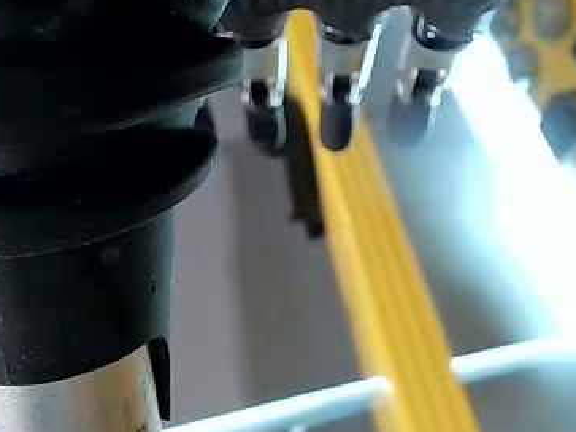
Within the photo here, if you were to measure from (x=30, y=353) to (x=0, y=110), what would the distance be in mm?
34

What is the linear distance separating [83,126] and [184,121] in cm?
1.7

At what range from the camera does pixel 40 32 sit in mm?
47

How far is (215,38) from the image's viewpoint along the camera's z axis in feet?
0.204

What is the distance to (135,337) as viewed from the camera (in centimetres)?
7.0

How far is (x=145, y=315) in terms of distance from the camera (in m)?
0.071

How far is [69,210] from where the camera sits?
5.4cm

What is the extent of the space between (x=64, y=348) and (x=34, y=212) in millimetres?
22

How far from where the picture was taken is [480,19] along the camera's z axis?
0.131 meters

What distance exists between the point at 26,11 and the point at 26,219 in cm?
2.2

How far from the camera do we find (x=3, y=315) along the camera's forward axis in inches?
2.38

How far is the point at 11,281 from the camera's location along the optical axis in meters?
0.059

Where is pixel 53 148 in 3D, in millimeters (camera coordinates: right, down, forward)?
(-27, -8, 53)

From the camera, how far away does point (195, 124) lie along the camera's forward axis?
0.226 ft

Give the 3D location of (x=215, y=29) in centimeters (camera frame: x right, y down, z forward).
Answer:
(-1.0, -2.7, 6.8)

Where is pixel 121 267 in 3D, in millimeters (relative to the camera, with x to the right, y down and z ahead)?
(-23, 7, 64)
